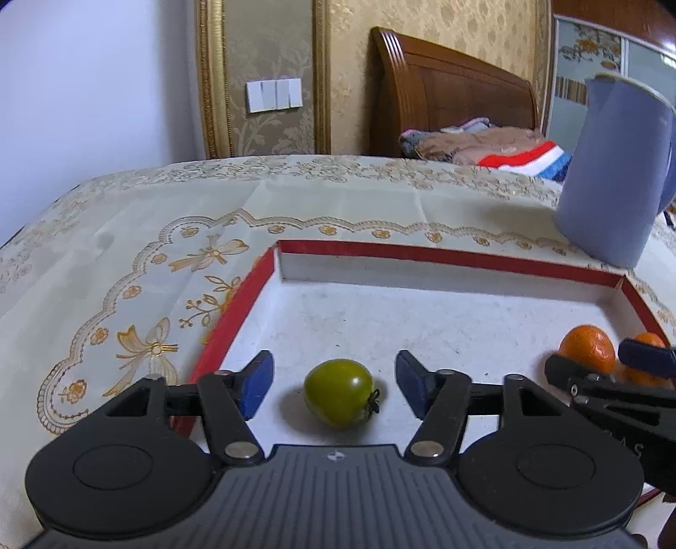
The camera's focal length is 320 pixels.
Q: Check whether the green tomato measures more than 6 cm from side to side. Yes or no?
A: No
